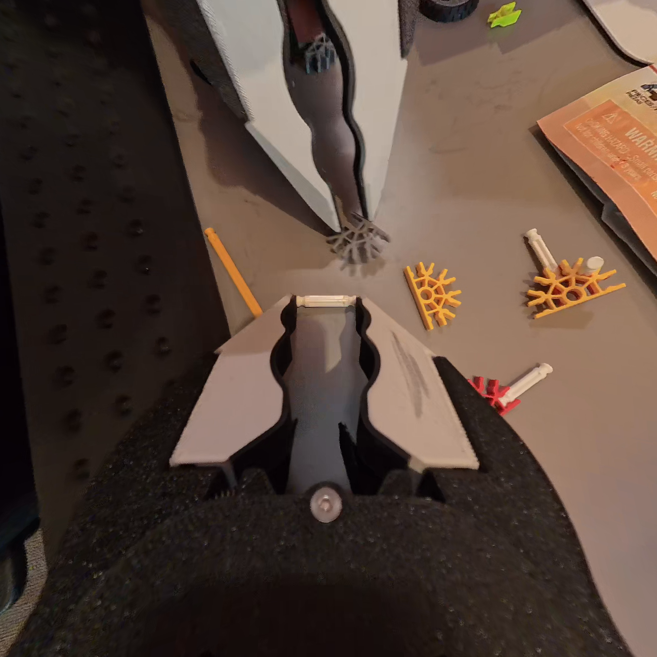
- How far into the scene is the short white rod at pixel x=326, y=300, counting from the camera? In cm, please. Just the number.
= 15.2
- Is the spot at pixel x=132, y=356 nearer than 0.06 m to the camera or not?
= no
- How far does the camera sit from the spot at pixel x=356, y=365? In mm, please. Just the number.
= 150
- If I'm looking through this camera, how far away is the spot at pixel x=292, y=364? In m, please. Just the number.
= 0.151
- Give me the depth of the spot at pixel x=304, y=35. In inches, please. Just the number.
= 5.3
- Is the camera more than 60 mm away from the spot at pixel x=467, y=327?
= yes
